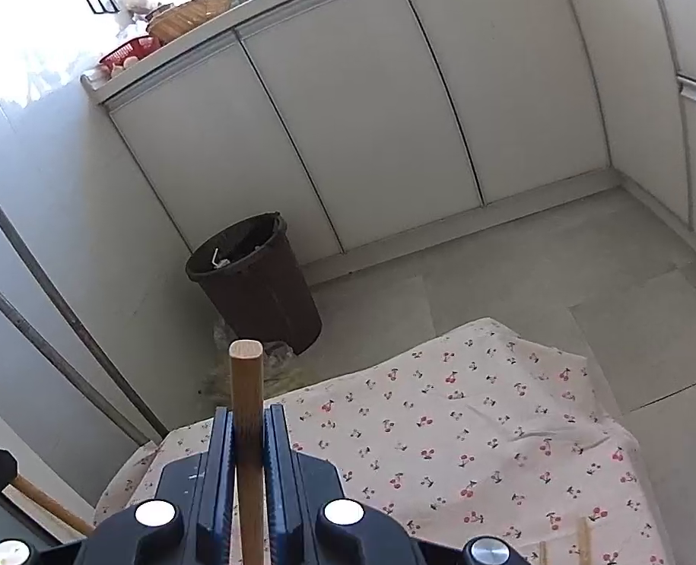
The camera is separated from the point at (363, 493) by 0.436 m.
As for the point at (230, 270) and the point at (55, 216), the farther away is the point at (230, 270).
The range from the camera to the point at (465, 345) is 0.562 m.
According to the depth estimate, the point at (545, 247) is 1.125 m from the camera.
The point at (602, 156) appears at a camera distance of 1.133 m.
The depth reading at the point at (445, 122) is 1.099 m.
